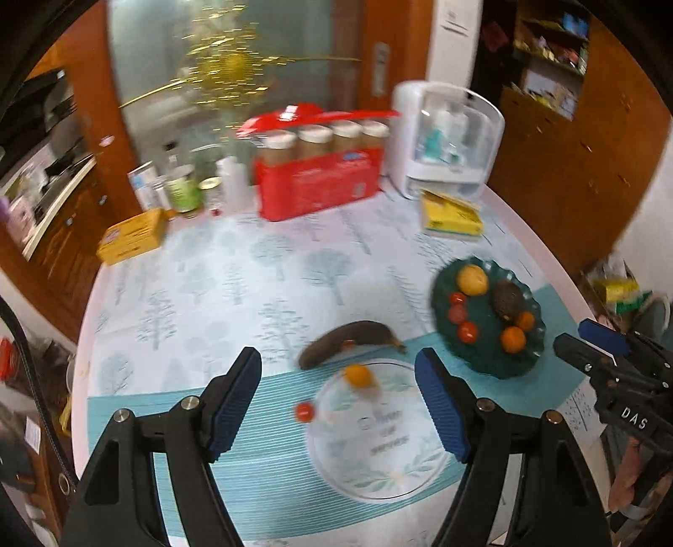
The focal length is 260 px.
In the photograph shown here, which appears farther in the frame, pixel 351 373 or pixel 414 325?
pixel 414 325

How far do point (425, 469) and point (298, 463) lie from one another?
16.2 cm

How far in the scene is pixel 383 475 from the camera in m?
0.255

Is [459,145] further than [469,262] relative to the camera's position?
Yes

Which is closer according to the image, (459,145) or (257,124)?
(257,124)

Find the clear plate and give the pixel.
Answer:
[374, 433]

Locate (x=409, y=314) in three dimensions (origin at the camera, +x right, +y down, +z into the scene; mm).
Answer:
(120, 46, 401)

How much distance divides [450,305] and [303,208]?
0.344 metres

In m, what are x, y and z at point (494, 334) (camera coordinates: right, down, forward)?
(0.269, 0.083, 0.370)

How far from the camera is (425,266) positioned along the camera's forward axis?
1.526ft

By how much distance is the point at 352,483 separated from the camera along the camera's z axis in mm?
249

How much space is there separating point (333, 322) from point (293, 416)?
15.3 centimetres

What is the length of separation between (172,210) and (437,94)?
2.292 feet

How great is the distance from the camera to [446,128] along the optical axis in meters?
0.511

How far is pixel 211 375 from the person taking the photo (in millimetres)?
327

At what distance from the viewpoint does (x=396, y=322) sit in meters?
0.392

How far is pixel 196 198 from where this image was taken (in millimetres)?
518

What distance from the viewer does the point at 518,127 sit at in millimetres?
1346
